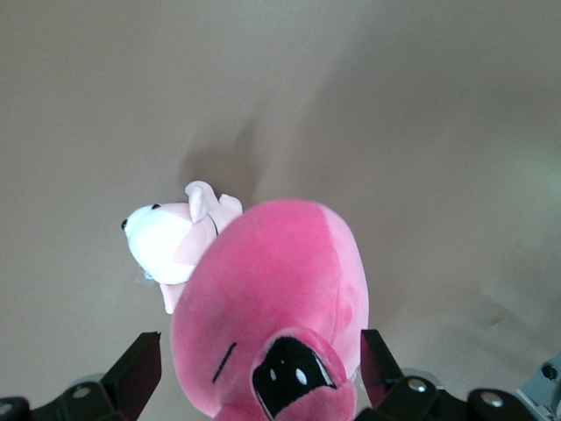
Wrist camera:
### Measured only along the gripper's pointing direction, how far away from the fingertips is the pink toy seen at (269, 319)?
0.7 cm

